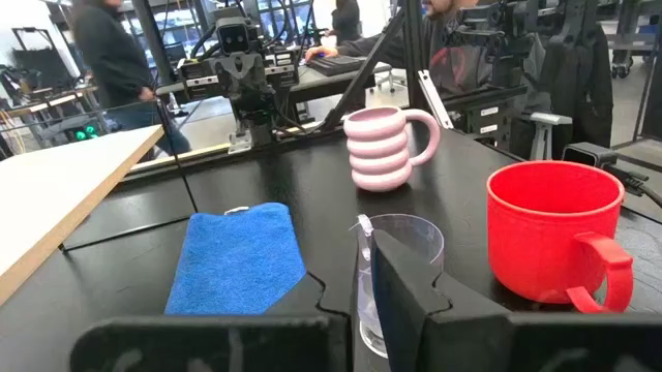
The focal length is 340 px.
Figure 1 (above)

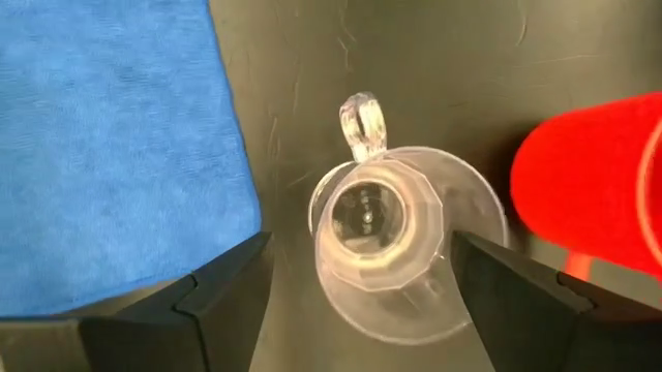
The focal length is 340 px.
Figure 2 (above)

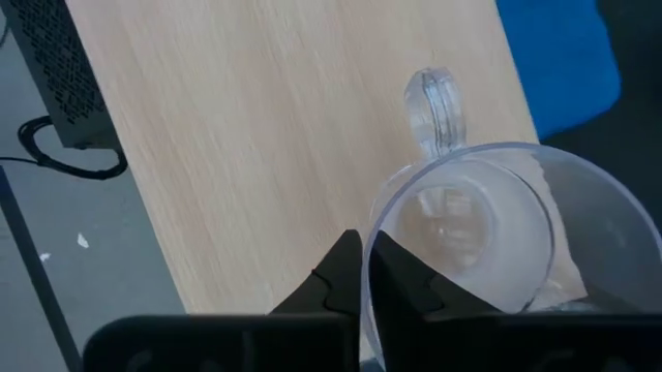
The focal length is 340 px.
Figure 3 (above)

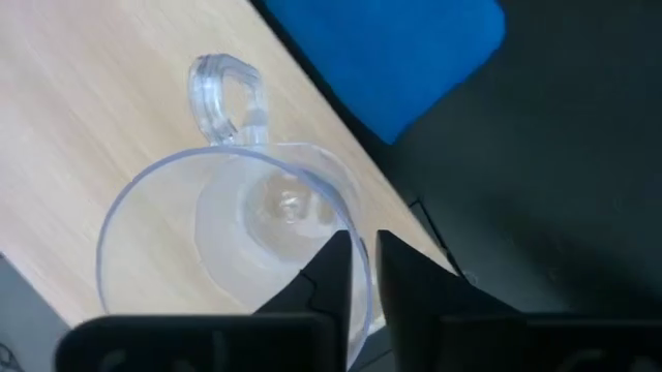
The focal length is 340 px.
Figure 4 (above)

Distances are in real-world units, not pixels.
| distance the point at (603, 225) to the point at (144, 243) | 35.2 cm |
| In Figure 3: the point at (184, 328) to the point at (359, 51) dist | 14.3 cm |
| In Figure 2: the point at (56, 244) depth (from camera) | 17.3 cm |
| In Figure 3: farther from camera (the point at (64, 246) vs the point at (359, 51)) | the point at (64, 246) |
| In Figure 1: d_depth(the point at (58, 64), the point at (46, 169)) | 383.5 cm |
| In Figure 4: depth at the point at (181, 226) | 17.2 cm |
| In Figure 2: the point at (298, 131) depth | 19.5 cm |
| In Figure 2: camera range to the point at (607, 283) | 23.0 cm |
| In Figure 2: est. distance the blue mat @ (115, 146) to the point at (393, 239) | 15.9 cm |
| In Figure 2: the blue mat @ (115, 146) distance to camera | 17.7 cm |
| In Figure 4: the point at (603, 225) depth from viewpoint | 28.7 cm |
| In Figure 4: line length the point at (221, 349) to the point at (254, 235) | 13.3 cm |
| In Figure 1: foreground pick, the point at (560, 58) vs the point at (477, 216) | the point at (477, 216) |
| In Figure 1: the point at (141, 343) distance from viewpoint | 3.6 cm |
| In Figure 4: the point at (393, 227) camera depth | 16.2 cm |
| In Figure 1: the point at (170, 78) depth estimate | 113.9 cm |
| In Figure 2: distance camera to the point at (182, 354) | 5.5 cm |
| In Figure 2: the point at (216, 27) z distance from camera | 18.6 cm |
